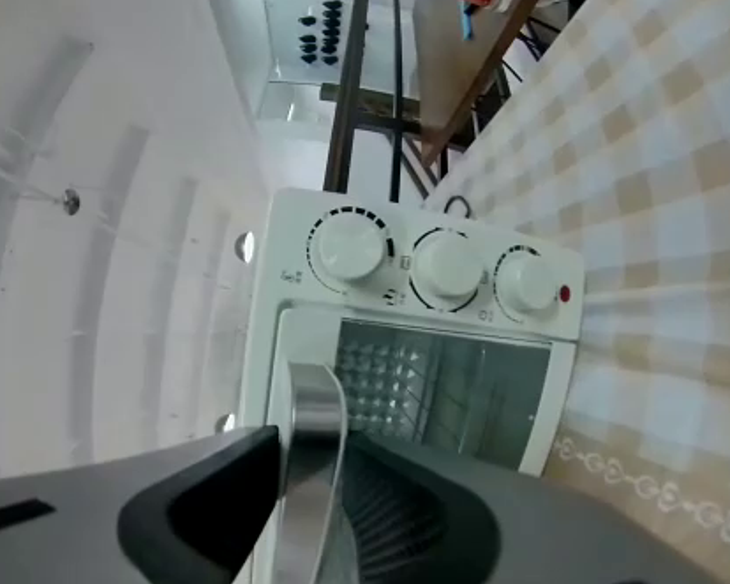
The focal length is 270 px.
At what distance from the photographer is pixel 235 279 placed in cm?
529.5

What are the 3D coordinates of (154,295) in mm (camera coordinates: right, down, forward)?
(-2990, 27, 3087)

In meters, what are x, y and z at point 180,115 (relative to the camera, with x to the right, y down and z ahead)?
(-2.066, -2.131, 2.347)

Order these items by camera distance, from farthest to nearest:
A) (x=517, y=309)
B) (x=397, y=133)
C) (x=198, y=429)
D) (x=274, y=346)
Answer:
(x=198, y=429) > (x=397, y=133) > (x=517, y=309) > (x=274, y=346)

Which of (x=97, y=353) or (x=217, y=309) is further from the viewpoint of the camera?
(x=217, y=309)

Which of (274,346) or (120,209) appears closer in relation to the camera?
(274,346)

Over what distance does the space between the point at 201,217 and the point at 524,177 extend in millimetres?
4905

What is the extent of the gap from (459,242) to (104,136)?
3618 mm

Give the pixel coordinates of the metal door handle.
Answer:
[312, 406]

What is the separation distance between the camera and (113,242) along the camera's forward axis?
88.97 inches

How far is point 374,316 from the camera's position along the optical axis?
0.15 m

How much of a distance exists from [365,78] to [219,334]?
533.4 cm

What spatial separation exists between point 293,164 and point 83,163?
2684 mm

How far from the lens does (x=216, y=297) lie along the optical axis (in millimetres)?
4754

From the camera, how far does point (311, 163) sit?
361.3cm

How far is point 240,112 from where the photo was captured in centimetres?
248.6

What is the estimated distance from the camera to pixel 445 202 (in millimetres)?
540

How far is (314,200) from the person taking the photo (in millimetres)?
149
